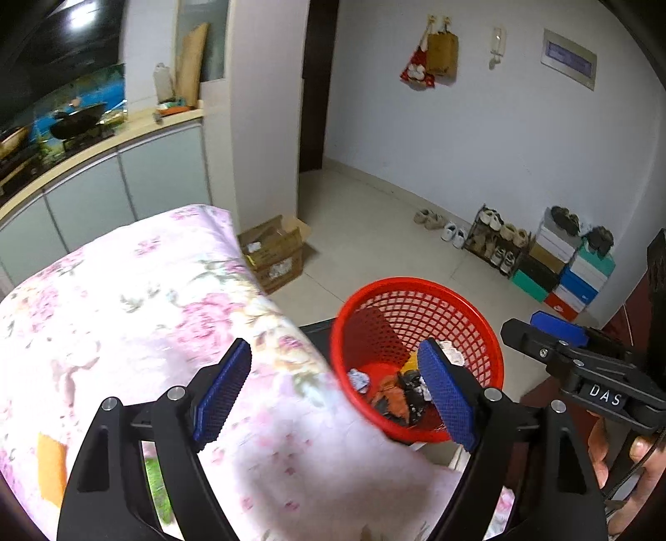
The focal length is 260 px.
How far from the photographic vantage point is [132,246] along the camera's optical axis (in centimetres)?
29.3

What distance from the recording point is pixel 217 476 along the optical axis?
0.425 feet

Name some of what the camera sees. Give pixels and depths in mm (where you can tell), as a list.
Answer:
- red mesh basket (416,308)
- orange scrap (52,466)
- pink floral quilt (146,312): 221 mm
- green scrap (160,491)
- cardboard box (275,254): 1043 mm

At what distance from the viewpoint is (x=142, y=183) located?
0.79 metres

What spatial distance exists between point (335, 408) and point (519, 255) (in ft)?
5.42

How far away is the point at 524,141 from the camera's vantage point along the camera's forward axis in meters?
1.10

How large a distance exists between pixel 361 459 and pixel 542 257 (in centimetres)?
167.2

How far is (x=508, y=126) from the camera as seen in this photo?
112.8 centimetres

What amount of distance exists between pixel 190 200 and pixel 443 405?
4.068 feet

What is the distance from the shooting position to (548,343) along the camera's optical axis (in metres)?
0.11

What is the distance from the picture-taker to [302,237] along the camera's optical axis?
1.12 metres

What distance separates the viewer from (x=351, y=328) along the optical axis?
0.31 metres

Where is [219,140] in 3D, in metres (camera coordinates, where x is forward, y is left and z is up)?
(0.808, 0.430, 0.519)

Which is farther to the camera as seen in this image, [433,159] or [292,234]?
[433,159]

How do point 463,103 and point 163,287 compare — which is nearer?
point 163,287

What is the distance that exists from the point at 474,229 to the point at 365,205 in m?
0.80

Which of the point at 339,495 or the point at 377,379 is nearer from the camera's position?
the point at 339,495

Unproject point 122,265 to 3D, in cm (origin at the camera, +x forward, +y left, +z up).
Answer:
(26.3, 28.6, 1.5)
